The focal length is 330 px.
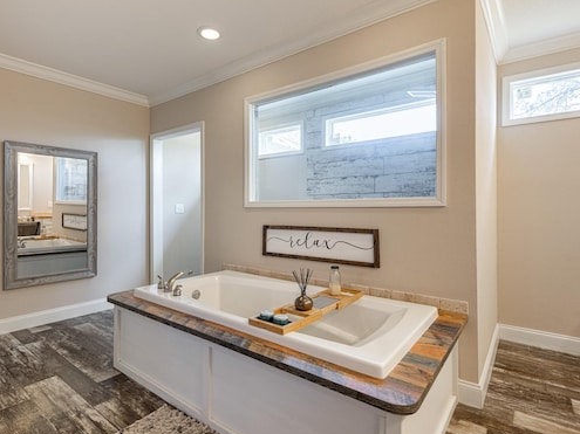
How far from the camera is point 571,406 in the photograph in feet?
6.55

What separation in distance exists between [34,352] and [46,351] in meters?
0.08

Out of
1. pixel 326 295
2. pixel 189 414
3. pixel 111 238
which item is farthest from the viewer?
pixel 111 238

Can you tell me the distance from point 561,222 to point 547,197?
0.23 metres

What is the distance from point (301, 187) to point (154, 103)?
7.43 ft

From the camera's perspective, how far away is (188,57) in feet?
9.64

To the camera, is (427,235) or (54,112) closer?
(427,235)

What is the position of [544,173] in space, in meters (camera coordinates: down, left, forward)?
(-0.36, -2.08, 2.76)

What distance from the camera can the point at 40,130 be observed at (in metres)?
3.13

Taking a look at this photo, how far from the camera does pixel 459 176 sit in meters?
2.00

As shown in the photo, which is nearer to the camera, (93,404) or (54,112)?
(93,404)

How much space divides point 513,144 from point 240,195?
2421mm

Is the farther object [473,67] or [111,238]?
[111,238]

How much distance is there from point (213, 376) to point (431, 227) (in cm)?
154

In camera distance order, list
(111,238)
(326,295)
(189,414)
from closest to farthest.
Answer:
(189,414) → (326,295) → (111,238)

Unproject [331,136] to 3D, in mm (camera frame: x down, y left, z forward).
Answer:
(-818, -409, 3322)

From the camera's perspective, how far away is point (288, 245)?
2748 mm

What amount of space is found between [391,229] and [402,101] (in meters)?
1.05

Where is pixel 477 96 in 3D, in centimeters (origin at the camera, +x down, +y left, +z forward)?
(-72, -112, 200)

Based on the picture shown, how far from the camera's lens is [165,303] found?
212cm

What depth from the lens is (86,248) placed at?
3486 mm

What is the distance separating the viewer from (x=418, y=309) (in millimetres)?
1973

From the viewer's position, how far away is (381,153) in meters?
2.97
